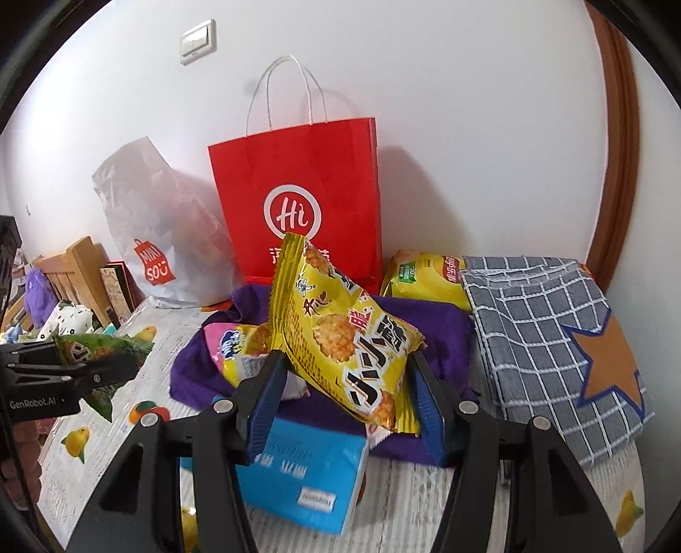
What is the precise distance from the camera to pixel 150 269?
0.383 meters

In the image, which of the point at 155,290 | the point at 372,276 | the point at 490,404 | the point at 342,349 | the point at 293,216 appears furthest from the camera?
the point at 155,290

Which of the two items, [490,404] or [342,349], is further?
[490,404]

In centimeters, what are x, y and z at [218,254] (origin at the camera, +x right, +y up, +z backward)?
(-21.9, 6.0, -40.8)

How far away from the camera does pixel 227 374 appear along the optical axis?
26.9cm

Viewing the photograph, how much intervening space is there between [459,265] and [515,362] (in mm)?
203

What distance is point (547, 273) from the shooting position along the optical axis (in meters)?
0.331

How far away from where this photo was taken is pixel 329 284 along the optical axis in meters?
0.112

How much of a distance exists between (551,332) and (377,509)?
12.33 inches

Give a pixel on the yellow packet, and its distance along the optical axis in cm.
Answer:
(341, 336), 10.5 cm

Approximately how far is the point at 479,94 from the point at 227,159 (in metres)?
0.391

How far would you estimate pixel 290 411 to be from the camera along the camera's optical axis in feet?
0.859

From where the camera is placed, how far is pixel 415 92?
309 mm

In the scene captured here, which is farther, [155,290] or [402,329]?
[155,290]

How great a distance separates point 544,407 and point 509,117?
419 millimetres

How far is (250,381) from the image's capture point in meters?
0.089

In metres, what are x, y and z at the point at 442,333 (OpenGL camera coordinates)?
(0.126, -0.057, -0.324)

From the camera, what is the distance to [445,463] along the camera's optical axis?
62 millimetres
